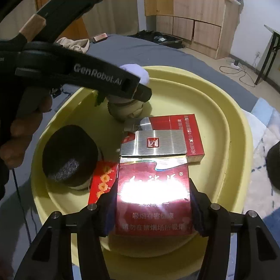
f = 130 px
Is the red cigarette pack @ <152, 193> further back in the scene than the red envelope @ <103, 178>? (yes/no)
No.
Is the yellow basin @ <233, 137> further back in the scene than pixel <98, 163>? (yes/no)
No.
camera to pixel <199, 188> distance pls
0.114 m.
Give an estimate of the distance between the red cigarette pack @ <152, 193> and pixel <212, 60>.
1.645 m.
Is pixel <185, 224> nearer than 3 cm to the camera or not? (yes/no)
No.
